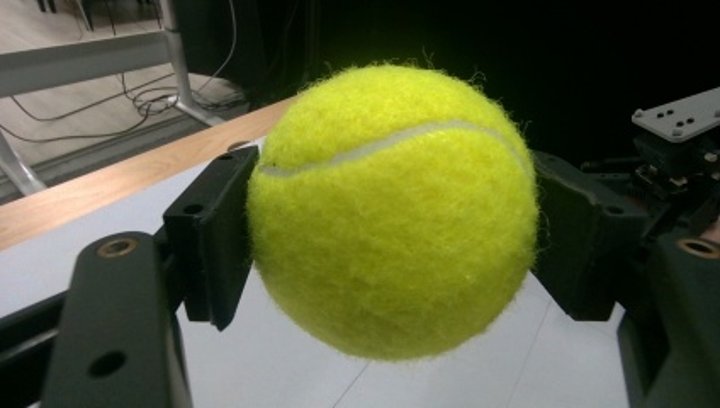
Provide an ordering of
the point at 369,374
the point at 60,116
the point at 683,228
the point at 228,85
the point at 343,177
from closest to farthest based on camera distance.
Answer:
the point at 343,177 → the point at 369,374 → the point at 683,228 → the point at 60,116 → the point at 228,85

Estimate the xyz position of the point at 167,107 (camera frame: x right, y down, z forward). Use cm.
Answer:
(-105.0, -52.4, 200.0)

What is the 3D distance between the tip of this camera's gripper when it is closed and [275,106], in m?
0.57

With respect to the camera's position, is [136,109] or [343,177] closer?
[343,177]

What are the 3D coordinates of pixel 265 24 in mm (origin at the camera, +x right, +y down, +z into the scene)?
(-427, -815, 1669)

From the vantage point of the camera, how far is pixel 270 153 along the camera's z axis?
85 mm

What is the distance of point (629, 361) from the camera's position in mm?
73

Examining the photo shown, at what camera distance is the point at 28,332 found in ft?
0.22

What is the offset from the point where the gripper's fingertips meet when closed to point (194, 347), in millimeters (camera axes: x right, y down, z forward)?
(-122, 106, 152)

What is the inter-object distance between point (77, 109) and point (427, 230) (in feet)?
7.85

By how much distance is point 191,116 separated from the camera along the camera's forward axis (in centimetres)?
194.4

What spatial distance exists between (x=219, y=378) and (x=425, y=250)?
230 millimetres

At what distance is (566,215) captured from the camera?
88 millimetres

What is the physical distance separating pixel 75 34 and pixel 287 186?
3.62 metres

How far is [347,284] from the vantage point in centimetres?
7.6

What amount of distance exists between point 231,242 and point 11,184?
6.000 feet

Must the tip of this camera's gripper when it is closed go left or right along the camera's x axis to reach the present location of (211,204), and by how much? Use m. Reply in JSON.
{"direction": "left", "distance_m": 0.037}

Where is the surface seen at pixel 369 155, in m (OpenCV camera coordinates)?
(0.002, -0.009, 0.071)

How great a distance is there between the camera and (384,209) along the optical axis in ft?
0.23

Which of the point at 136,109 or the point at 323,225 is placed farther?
the point at 136,109

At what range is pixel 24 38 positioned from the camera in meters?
2.55

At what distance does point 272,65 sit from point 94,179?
1.51 m

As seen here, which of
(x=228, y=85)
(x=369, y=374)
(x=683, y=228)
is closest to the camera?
(x=369, y=374)

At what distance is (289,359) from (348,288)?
212 millimetres

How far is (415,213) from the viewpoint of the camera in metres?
0.07

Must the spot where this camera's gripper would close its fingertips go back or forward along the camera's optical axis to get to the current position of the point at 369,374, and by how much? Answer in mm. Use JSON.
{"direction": "forward", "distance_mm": 151}

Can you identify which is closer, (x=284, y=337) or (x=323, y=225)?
(x=323, y=225)
